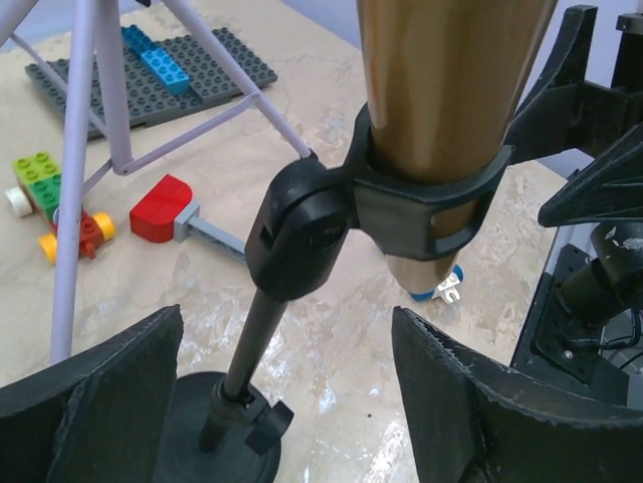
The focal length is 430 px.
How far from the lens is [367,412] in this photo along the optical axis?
15.34 inches

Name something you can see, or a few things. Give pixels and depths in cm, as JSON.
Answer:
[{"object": "gold microphone", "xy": [444, 79], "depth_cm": 8.2}, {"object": "mic stand", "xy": [296, 229], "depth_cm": 10.4}]

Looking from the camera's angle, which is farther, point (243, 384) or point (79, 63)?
point (79, 63)

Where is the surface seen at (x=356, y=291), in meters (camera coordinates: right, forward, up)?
(0.037, 0.464, -0.053)

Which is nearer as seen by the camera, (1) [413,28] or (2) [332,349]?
(1) [413,28]

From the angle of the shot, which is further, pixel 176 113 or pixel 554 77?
pixel 176 113

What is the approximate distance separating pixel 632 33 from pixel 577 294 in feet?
1.031

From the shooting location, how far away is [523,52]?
0.263 feet

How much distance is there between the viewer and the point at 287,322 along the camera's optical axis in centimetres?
41.8

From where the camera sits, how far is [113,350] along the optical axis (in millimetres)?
100

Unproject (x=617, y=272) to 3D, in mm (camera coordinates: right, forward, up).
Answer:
(296, 436, -31)

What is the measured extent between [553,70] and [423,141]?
0.273m

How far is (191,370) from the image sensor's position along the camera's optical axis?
365 millimetres

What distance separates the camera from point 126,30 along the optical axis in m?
0.571

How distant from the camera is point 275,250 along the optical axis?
0.111 metres

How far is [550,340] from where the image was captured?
484 mm

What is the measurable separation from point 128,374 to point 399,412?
34.4 cm

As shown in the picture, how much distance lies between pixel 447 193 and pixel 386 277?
15.32 inches
